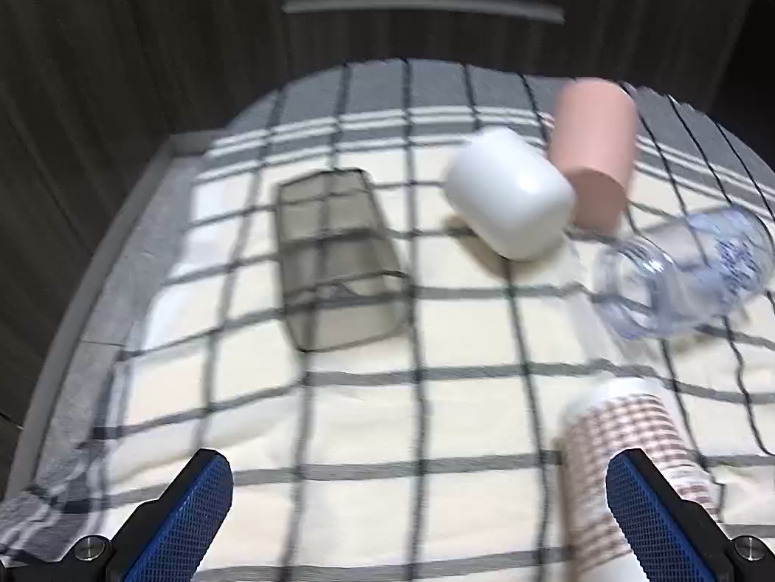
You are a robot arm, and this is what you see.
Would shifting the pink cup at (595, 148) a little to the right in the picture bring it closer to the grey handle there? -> no
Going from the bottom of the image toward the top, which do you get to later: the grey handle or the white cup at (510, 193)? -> the grey handle
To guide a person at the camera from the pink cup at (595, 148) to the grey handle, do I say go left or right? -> left
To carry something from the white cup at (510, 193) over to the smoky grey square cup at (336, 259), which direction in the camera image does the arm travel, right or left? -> left
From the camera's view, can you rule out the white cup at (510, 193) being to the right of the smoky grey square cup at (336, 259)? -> no
